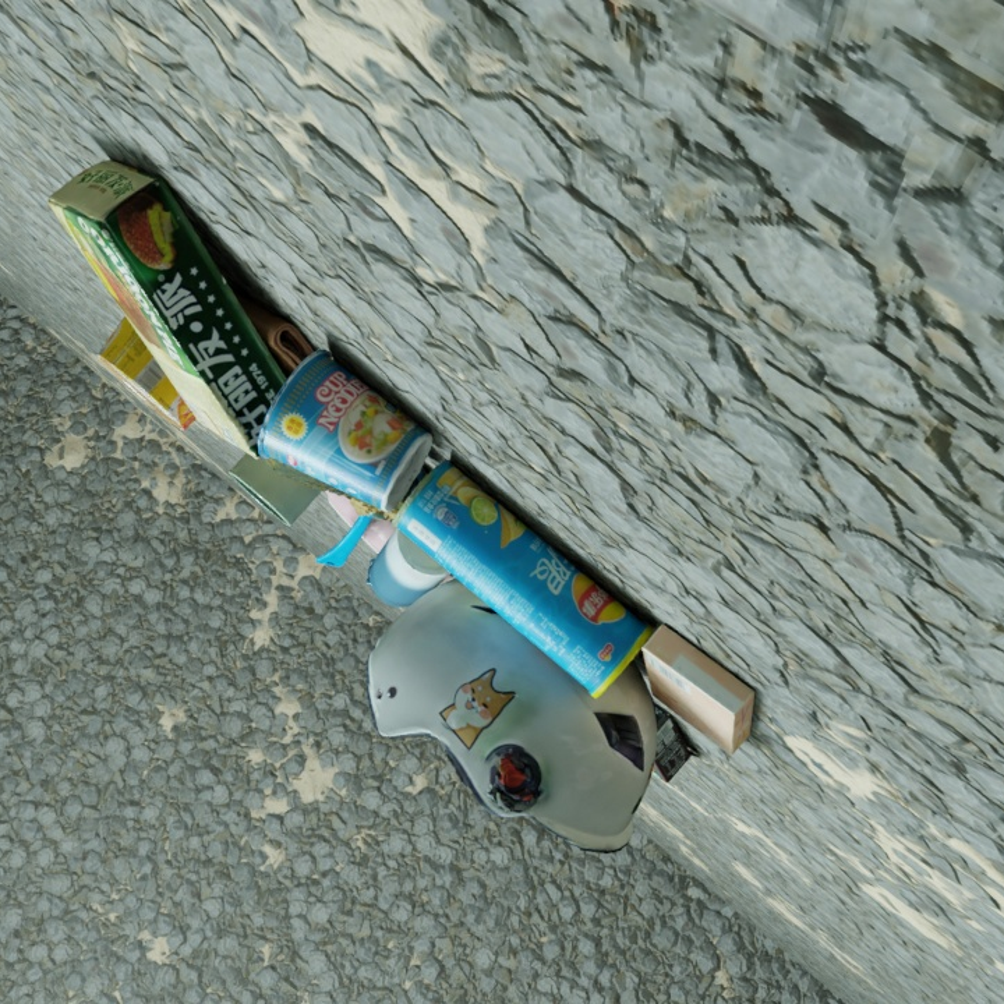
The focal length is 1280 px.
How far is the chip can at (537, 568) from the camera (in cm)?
100.0
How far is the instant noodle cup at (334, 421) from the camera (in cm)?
99.2
